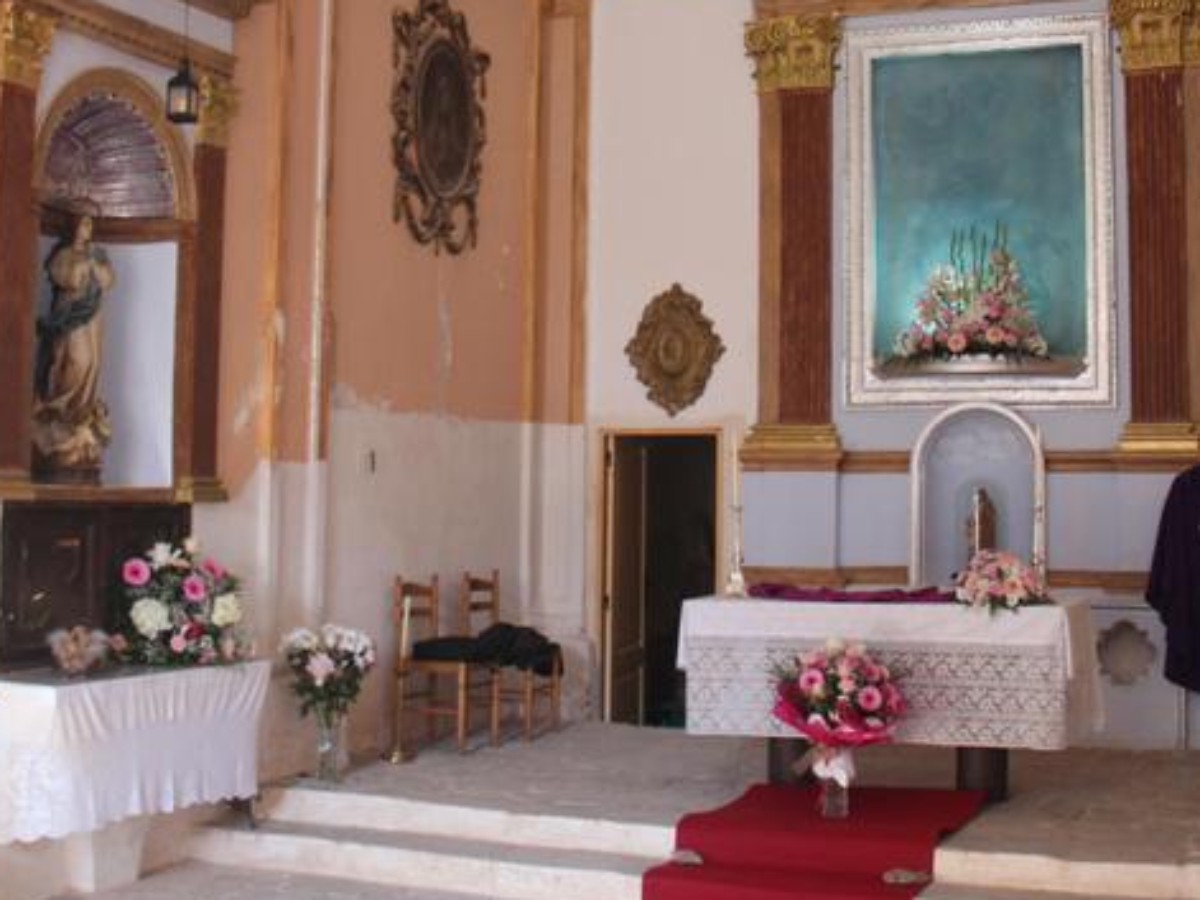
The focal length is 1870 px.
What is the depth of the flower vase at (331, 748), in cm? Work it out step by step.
Opposite edges: (334, 716), (334, 781)
Actual size ≈ 36.3 cm
Size in pixels = 781 − 716 = 65 px
Distance from the camera = focal length × actual size / size in pixels = 1870 × 36.3 / 65 = 1044.3 cm
